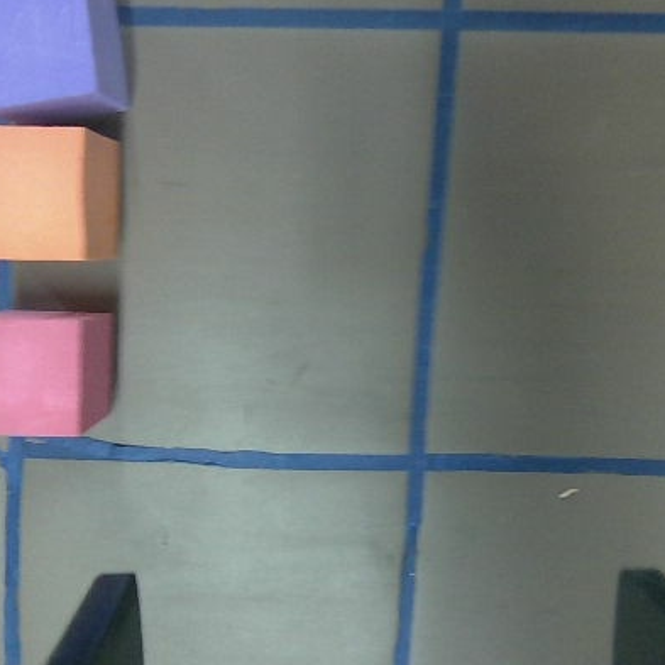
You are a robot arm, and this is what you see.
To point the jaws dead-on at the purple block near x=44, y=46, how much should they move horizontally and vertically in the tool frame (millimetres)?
141 mm left and 150 mm up.
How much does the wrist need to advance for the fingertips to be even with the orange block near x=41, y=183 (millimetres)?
About 241 mm.
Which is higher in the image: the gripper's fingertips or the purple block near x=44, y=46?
The purple block near x=44, y=46.
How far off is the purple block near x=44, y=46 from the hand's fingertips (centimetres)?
About 30.9 cm.
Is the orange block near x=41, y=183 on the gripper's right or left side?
Left.
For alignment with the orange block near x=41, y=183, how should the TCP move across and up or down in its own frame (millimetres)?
151 mm left and 91 mm up.
